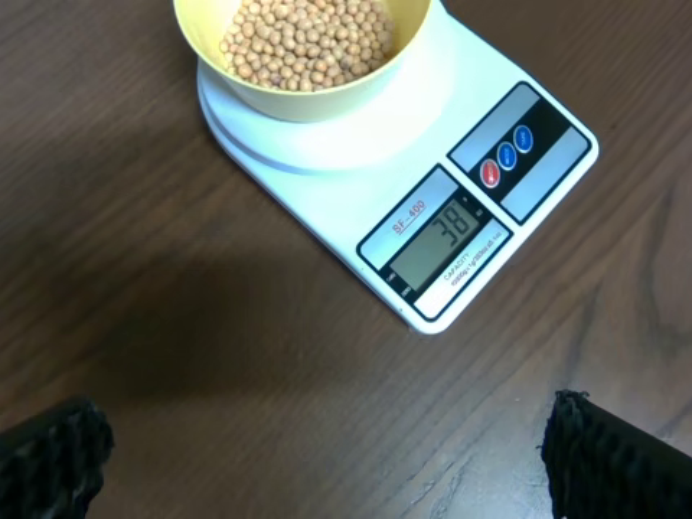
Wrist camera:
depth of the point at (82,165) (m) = 0.271
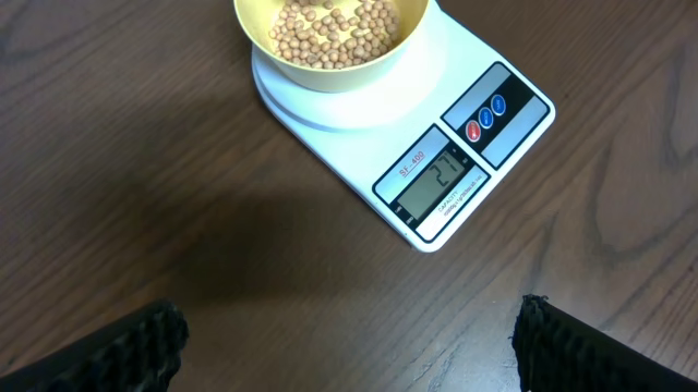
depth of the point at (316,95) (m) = 0.240
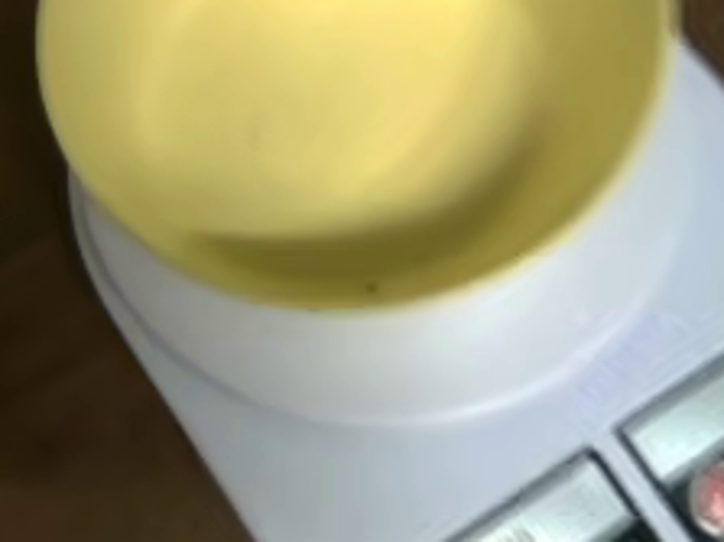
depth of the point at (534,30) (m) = 0.245
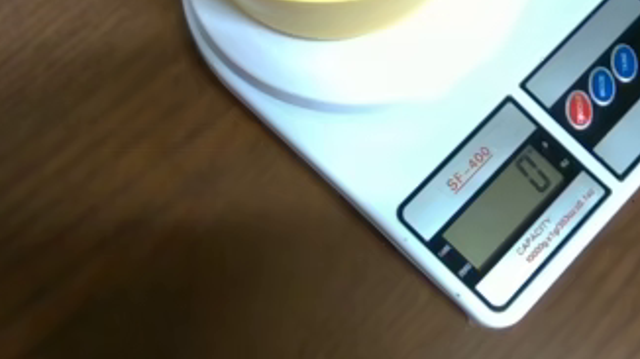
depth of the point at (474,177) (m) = 0.243
